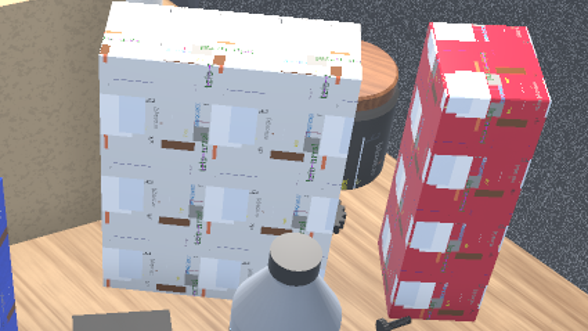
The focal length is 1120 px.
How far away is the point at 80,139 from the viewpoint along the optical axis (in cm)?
80.6

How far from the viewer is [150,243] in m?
0.788

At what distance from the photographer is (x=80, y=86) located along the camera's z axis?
0.774m

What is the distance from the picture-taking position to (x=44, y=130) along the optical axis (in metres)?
0.784

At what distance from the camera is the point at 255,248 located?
78.9 centimetres

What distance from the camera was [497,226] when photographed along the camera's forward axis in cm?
76.9
